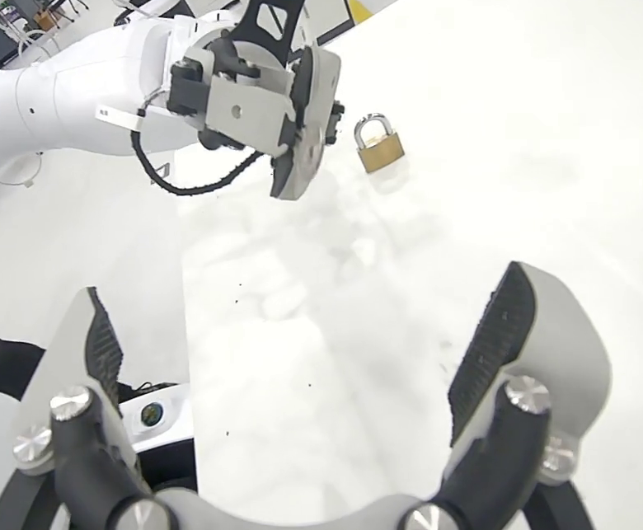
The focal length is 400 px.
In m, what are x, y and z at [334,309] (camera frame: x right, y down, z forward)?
(0.015, 0.040, 0.363)

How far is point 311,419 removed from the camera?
31.5 cm

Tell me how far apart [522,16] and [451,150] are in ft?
0.72

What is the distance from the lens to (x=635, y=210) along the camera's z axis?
0.30m

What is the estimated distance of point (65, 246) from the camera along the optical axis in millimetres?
2128

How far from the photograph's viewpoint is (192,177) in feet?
1.98

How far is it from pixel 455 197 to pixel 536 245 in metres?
0.08

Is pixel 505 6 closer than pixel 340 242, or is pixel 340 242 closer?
pixel 340 242

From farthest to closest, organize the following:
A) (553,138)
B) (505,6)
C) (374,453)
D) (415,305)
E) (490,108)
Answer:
(505,6)
(490,108)
(553,138)
(415,305)
(374,453)

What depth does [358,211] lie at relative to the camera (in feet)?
1.36

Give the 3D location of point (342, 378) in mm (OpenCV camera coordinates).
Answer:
(20, 92, 323)

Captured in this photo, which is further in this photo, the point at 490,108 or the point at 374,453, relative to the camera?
the point at 490,108

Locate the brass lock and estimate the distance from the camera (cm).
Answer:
(380, 143), 41.2 cm

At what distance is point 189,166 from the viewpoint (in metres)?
0.62

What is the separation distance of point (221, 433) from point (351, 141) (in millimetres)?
352

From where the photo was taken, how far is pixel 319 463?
29.4 centimetres

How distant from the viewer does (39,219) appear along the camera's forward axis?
245.1 cm

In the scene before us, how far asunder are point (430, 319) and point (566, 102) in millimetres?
246
